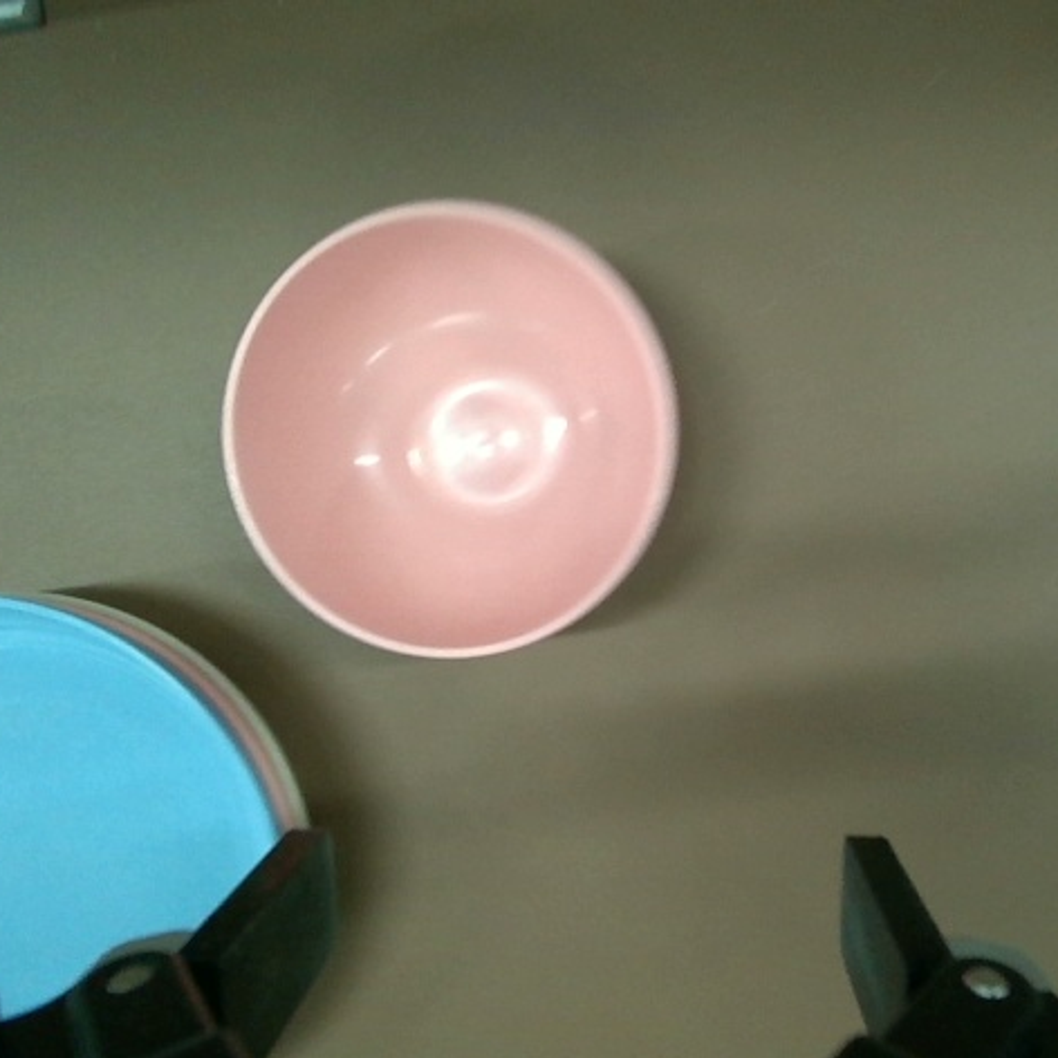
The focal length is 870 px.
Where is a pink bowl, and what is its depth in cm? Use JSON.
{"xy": [451, 413], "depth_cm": 30.4}
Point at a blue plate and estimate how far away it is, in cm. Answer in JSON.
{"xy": [101, 808], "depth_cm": 32.0}
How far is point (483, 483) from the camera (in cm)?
30.7
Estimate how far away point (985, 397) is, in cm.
31.0
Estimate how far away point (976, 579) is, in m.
0.314
